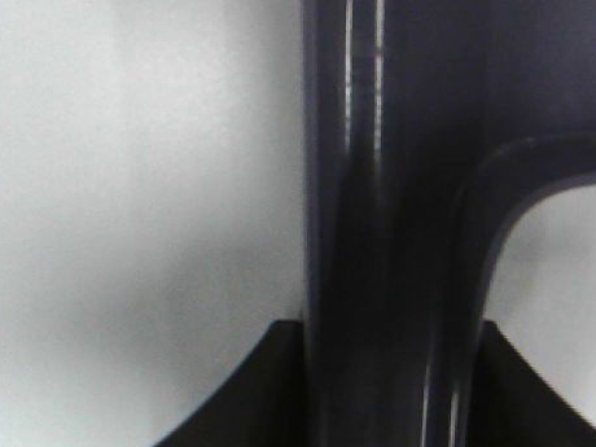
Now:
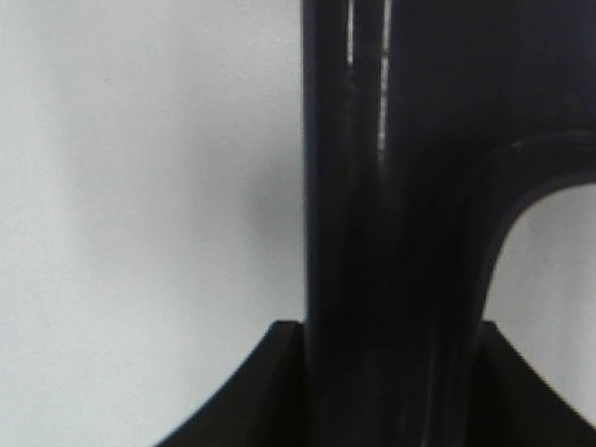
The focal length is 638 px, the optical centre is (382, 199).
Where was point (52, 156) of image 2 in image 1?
out of view
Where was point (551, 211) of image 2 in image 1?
hidden
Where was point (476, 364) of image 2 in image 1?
on the gripper
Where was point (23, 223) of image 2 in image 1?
out of view
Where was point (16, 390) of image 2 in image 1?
out of view
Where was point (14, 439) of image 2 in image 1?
out of view
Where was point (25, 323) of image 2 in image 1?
out of view
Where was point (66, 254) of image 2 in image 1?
out of view
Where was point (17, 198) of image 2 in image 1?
out of view
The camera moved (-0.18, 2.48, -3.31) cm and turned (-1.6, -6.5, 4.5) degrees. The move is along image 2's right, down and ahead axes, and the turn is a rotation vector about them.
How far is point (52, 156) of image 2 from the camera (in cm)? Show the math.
Same point in image 1: out of view, so can't triangulate
Depth ≈ 16.1 cm
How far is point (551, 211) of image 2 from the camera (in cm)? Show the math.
Same point in image 1: hidden, so can't triangulate
Depth ≈ 17.0 cm
